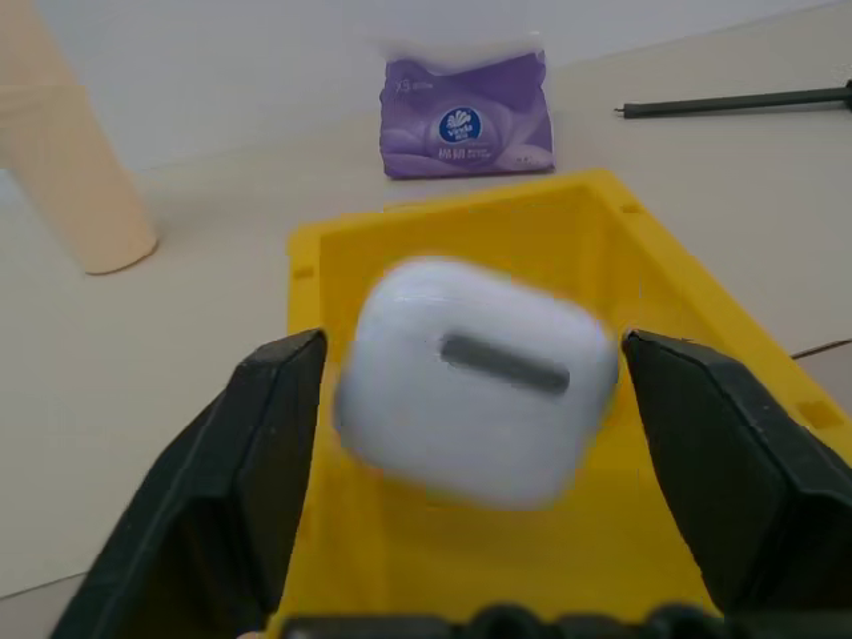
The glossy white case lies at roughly 9.6 cm from the camera.
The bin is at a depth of 14.1 cm.
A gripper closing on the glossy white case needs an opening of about 4.9 cm.
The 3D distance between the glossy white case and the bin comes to 7.5 cm.
